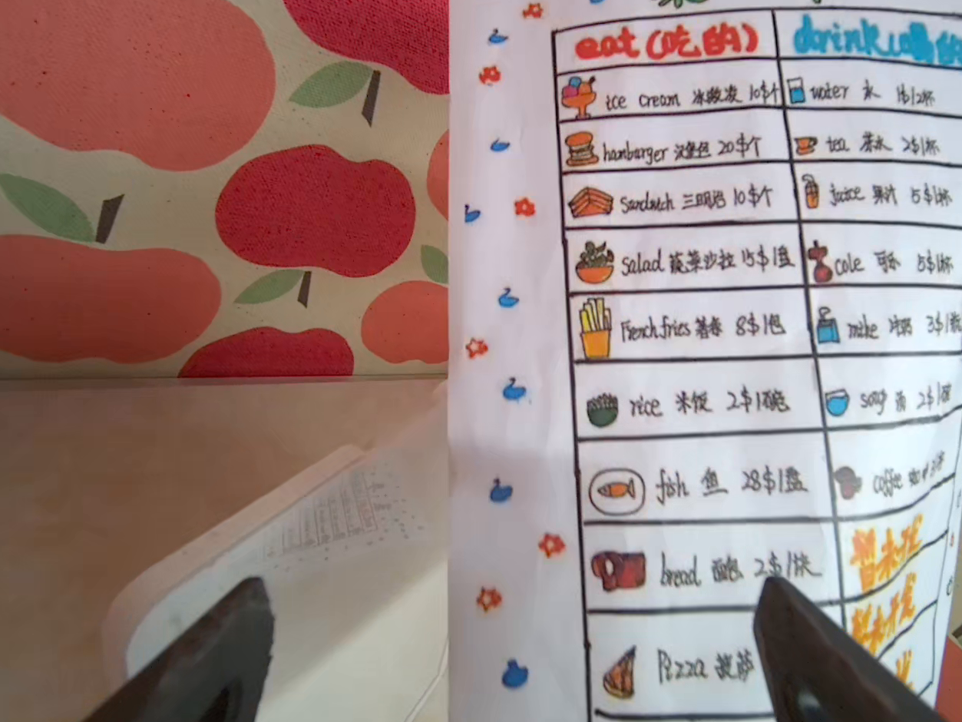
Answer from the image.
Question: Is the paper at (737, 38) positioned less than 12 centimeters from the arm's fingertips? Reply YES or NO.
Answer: NO.

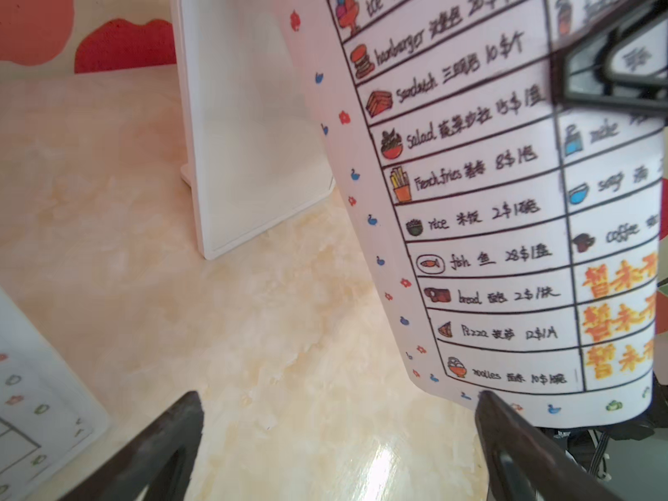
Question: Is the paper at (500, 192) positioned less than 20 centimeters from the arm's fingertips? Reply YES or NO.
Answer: YES.

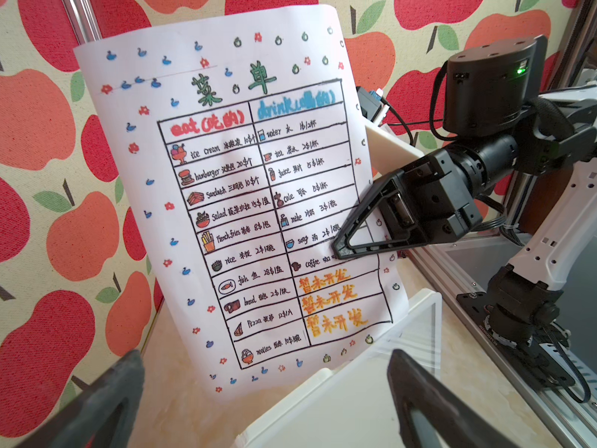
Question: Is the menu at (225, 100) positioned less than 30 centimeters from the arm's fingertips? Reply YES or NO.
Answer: YES.

